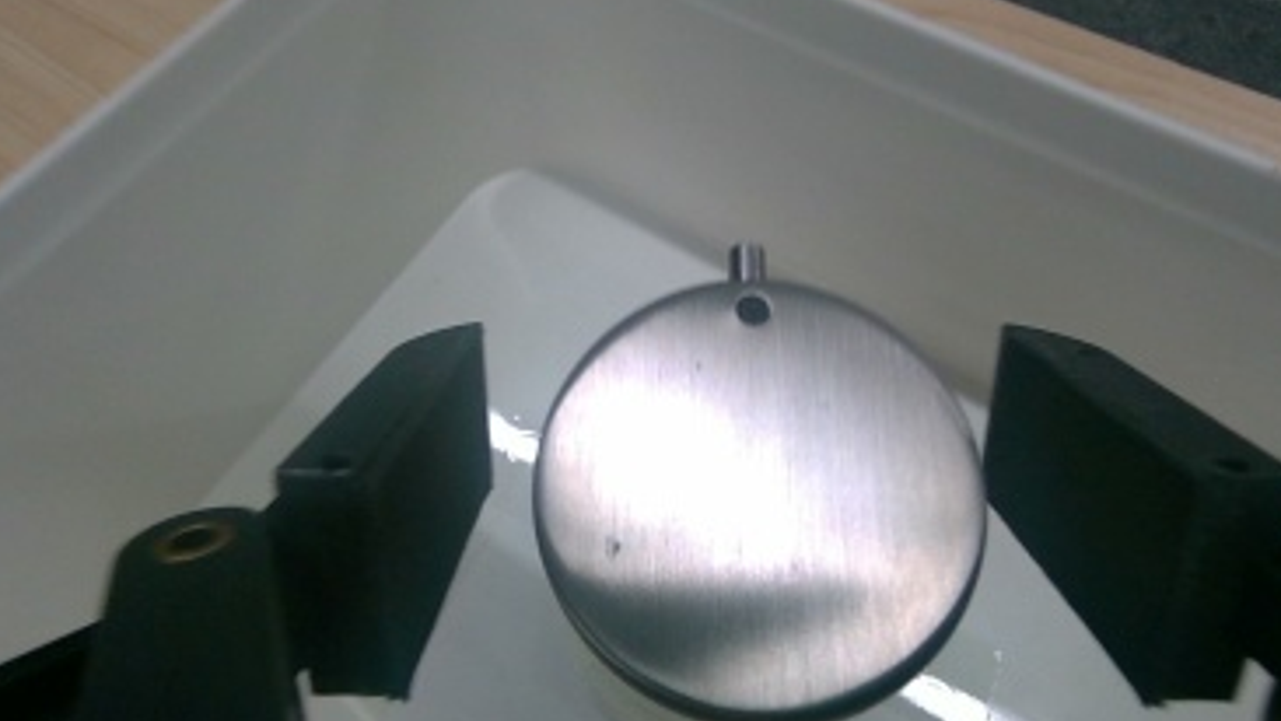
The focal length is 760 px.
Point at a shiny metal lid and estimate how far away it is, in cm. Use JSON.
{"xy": [761, 505], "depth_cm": 8.4}
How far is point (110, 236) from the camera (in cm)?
14.0
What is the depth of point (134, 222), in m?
0.144
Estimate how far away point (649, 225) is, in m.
0.226
